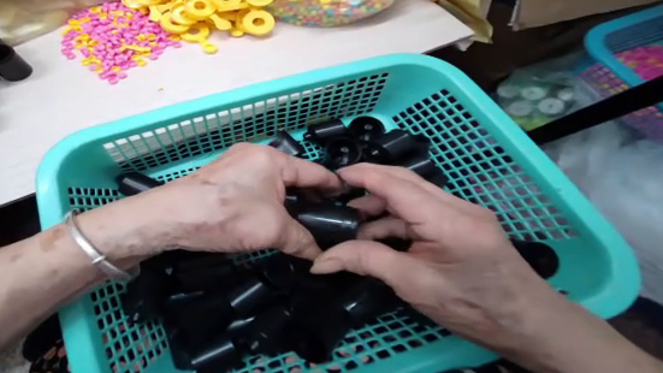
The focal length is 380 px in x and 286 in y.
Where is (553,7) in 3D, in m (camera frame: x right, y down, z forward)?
(0.243, -0.264, 0.456)

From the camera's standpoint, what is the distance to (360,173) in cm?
23.8

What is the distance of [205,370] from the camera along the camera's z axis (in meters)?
0.275

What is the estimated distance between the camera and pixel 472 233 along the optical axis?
207 mm

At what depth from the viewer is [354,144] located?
36.7 centimetres

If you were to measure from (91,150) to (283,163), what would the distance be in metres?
0.158

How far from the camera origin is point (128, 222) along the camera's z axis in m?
0.179

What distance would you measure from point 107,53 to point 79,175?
166 mm

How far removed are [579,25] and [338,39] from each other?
1.198 ft

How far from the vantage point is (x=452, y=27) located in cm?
40.3

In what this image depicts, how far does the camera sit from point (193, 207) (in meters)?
0.187

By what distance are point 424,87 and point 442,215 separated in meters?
0.202

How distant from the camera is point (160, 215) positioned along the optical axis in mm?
183

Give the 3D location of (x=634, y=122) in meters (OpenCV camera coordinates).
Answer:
(0.365, -0.116, 0.590)

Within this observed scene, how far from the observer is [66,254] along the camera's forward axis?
173mm

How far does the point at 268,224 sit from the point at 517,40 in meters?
0.569

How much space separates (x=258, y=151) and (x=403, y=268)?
0.105 m

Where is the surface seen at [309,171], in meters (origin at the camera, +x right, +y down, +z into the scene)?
(-0.013, -0.011, 0.225)
